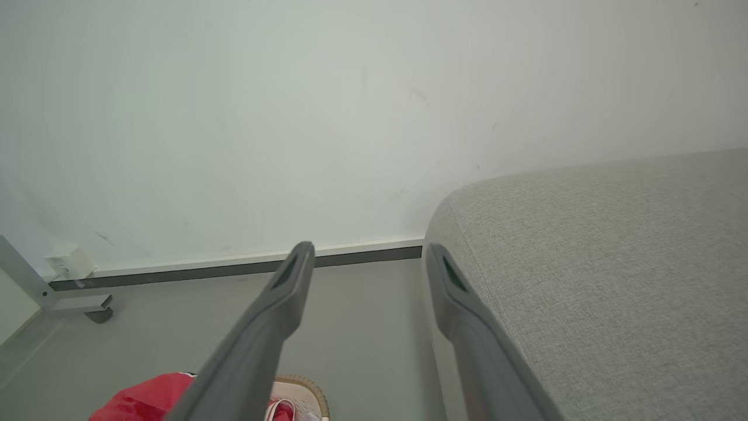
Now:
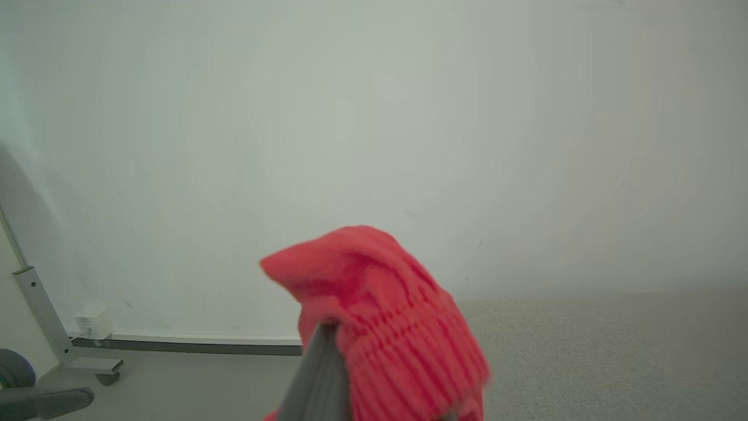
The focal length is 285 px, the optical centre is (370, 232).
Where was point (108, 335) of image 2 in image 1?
[90, 274]
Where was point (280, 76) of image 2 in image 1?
out of view
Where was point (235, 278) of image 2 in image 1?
[217, 191]
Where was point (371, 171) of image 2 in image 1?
[367, 34]
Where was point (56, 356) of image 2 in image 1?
[35, 302]
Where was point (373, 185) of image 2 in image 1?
[369, 54]
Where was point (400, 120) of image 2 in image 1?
out of view
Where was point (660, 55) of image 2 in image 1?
out of view
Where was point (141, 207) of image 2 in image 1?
[85, 116]
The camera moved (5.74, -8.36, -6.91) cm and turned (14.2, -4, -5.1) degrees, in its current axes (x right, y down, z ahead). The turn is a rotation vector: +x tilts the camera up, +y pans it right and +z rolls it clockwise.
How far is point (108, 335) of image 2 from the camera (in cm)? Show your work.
In image 1: (90, 274)
Lens distortion: too large to triangulate
Depth by eye ≈ 92.0 cm
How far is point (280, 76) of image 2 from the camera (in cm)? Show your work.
In image 1: out of view, so can't triangulate
Depth by eye ≈ 62.8 cm
